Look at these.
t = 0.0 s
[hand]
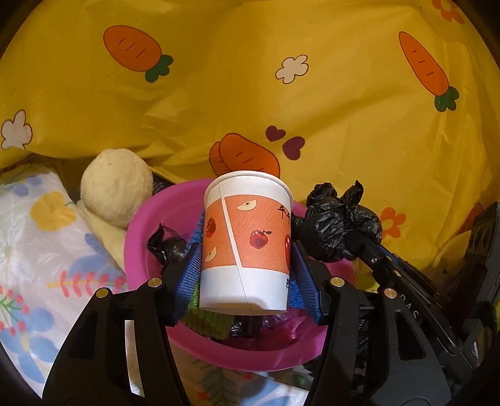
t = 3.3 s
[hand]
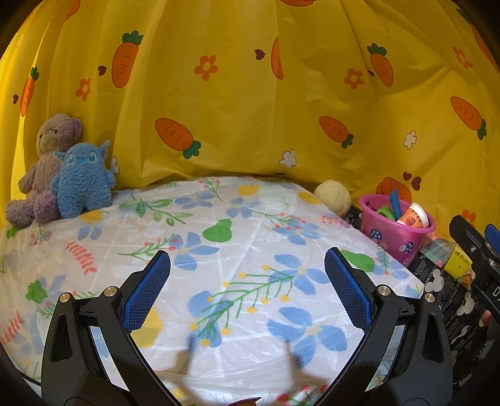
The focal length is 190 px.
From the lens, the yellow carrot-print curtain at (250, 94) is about 45 cm away.
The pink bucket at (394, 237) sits 32 cm from the camera.
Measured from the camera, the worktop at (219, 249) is 34 cm away.
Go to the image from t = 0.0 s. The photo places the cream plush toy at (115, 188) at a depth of 24 cm.
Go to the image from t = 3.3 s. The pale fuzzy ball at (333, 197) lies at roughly 58 cm from the camera.
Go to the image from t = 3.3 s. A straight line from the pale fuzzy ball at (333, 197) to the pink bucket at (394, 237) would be 28 cm long.
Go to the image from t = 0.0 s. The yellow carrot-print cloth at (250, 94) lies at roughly 33 cm from the camera.
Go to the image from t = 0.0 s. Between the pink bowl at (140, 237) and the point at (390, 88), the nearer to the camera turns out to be the pink bowl at (140, 237).
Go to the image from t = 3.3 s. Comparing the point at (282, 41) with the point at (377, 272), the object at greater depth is the point at (282, 41).
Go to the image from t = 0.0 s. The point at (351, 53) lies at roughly 22 cm from the camera.
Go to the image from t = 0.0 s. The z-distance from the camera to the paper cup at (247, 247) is 10 cm.
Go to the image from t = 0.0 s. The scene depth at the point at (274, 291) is 9 cm.
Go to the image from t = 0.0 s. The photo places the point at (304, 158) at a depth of 36 cm.
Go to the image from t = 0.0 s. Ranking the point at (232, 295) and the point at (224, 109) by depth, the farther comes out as the point at (224, 109).
